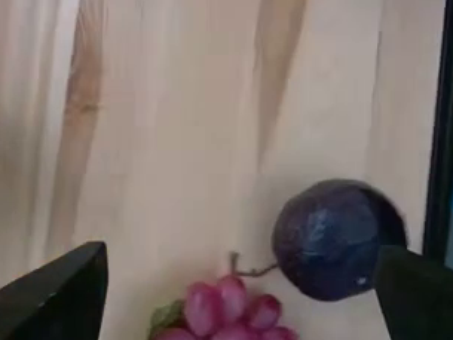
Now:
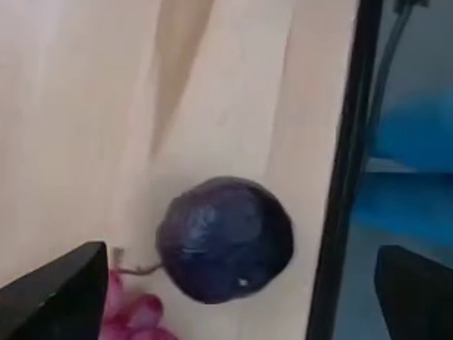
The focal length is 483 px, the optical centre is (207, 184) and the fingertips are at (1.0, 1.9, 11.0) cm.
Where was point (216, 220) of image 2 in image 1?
[334, 223]
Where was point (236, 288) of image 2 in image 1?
[354, 286]
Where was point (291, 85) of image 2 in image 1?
[386, 81]
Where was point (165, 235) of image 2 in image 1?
[282, 238]
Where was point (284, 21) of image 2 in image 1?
[374, 21]
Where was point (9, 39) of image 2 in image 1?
[126, 63]
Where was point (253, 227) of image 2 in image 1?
[369, 229]
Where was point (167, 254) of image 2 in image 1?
[284, 257]
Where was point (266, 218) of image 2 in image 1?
[381, 220]
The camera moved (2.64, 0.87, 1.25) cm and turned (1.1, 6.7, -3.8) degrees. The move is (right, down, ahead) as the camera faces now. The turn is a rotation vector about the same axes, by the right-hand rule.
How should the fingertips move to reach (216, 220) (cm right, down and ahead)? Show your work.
Match in image 1: (334, 223)
Lens distortion: small
Corrected for the turn = (334, 223) rotated by (-1.1, -6.7, 3.8) degrees = (272, 238)
Disparity in x = 272 − 216 = 56 px
Pixels from centre = 272 − 207 = 65 px
Depth = (focal length × move right − pixels from centre × move ahead) ÷ disparity = (483 × 2.64 − 65 × 1.25) ÷ 56 = (1275.12 − 81.25) ÷ 56 = 1193.87 ÷ 56 = 21.3 cm
Right of the camera = (x − centre x) × depth ÷ focal length = (216 − 207) × 21.3 ÷ 483 = 0.4 cm
Down from the camera = (y − centre y) × depth ÷ focal length = (220 − 184) × 21.3 ÷ 483 = 1.6 cm
From the fingertips = (right, down, depth) − fingertips = (0.4, 1.6, 21.3) − (1.0, 1.9, 11.0) = (-0.6, -0.3, 10.3) cm
Between the fingers? no
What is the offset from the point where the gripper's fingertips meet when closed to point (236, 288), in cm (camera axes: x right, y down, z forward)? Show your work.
Match in image 1: (354, 286)
Lens distortion: small
Corrected for the turn = (354, 286) rotated by (-1.1, -6.7, 3.8) degrees = (288, 300)
Disparity in x = 288 − 236 = 52 px
Pixels from centre = 288 − 207 = 81 px
Depth = (focal length × move right − pixels from centre × move ahead) ÷ disparity = (483 × 2.64 − 81 × 1.25) ÷ 52 = (1275.12 − 101.25) ÷ 52 = 1173.87 ÷ 52 = 22.6 cm
Right of the camera = (x − centre x) × depth ÷ focal length = (236 − 207) × 22.6 ÷ 483 = 1.4 cm
Down from the camera = (y − centre y) × depth ÷ focal length = (288 − 184) × 22.6 ÷ 483 = 4.9 cm
From the fingertips = (right, down, depth) − fingertips = (1.4, 4.9, 22.6) − (1.0, 1.9, 11.0) = (0.4, 3.0, 11.6) cm
Between the fingers? no
